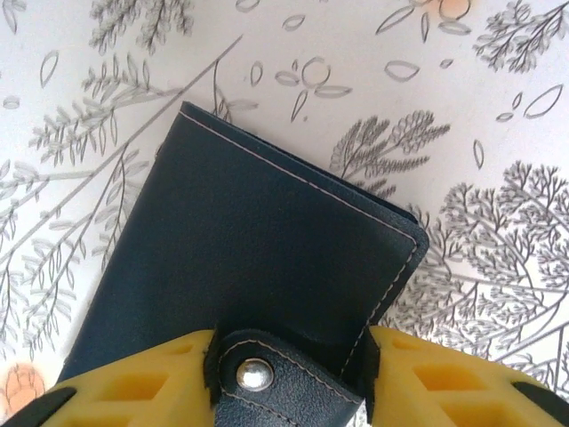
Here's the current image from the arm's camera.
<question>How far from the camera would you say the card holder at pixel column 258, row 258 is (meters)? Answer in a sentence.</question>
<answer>In this image, the depth of the card holder at pixel column 258, row 258 is roughly 0.089 m.</answer>
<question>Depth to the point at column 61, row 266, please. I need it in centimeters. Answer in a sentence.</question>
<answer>The point at column 61, row 266 lies at roughly 11.8 cm from the camera.</answer>
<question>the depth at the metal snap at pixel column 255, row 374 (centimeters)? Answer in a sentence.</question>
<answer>The z-distance from the camera to the metal snap at pixel column 255, row 374 is 8.2 cm.</answer>
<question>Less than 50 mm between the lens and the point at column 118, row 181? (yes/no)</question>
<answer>no</answer>
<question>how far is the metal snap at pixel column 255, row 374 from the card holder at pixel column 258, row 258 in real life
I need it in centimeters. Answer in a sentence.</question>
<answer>The direct distance between the card holder at pixel column 258, row 258 and the metal snap at pixel column 255, row 374 works out to 2.8 cm.</answer>
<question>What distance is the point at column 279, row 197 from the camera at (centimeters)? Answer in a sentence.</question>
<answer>Measured from the camera, the point at column 279, row 197 is 8.7 cm away.</answer>
